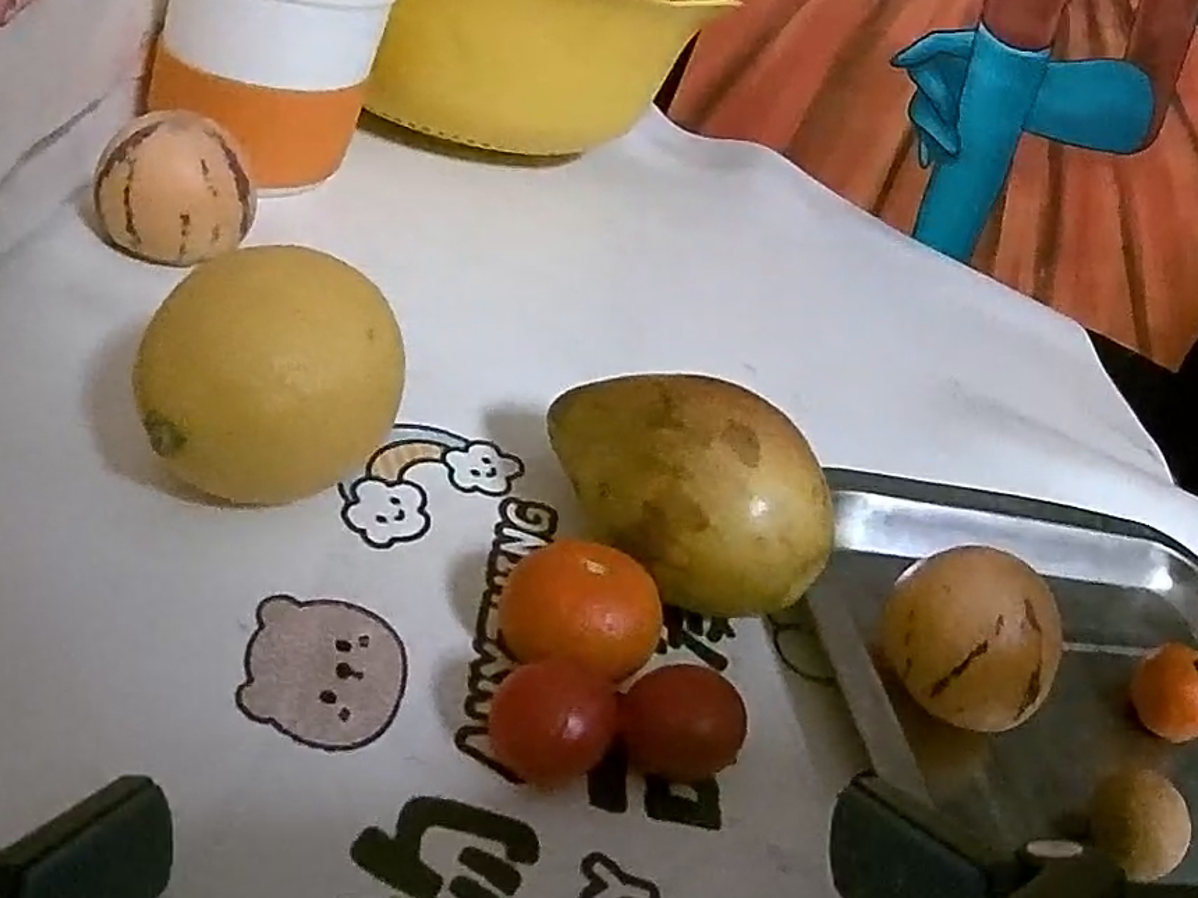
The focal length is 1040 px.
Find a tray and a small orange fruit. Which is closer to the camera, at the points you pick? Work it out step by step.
Tray: at (1130, 592), depth: about 31.1 cm
Small orange fruit: at (588, 604), depth: about 20.0 cm
Depths: 20.0 < 31.1
Closer: small orange fruit
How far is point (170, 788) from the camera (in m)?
0.17
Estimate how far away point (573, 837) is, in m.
0.18
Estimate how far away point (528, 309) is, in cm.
33.8
